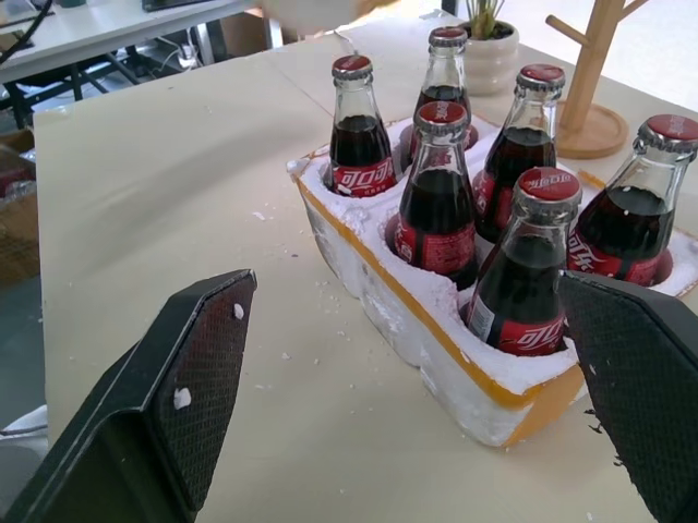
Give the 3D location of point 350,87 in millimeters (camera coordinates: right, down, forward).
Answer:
(5, -120, 298)

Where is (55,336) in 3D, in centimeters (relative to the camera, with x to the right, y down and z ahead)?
(-26.5, 6.9, 39.1)

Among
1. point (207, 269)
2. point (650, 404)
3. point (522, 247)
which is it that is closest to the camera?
point (650, 404)

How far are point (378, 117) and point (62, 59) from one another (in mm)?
1041

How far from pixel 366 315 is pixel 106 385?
306mm

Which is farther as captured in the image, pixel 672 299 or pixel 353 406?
pixel 353 406

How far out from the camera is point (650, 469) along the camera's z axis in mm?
69

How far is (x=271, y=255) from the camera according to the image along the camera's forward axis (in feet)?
1.412

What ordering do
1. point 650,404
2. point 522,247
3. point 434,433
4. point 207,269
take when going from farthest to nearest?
point 207,269, point 434,433, point 522,247, point 650,404

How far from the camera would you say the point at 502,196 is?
29.3 centimetres

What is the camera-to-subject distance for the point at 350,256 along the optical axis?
31.6cm

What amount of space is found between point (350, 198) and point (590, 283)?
24.6 centimetres

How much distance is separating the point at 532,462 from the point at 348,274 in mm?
185

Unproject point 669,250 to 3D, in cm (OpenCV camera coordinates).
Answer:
(19.9, -0.7, 25.9)

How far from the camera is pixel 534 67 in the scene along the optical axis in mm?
275

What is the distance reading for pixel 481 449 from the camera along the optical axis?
0.928 feet

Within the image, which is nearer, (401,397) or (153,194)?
(401,397)

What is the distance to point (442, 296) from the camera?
0.247 m

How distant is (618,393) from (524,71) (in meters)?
0.249

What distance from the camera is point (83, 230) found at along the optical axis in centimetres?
49.2

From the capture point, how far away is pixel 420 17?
878 mm

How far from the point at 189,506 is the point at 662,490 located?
0.074 metres
